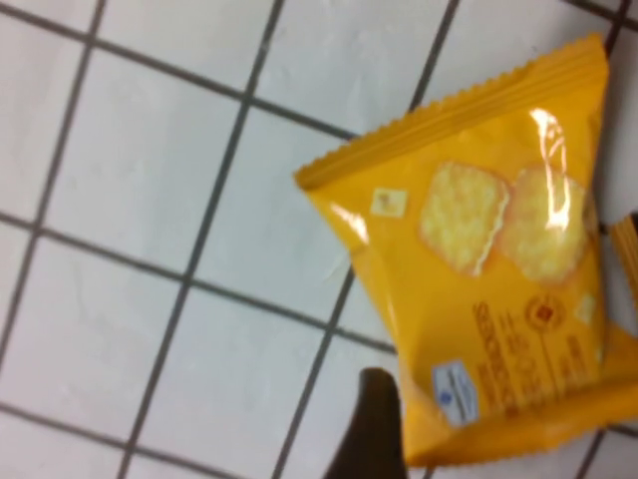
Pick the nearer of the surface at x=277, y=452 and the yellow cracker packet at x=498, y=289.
The yellow cracker packet at x=498, y=289

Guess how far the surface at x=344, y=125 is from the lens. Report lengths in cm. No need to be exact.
16 cm

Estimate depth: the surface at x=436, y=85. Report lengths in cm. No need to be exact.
16 cm

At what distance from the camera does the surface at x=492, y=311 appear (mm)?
148 mm

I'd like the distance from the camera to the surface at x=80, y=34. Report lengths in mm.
153 mm

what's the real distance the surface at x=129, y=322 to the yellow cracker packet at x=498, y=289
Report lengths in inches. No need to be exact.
4 in

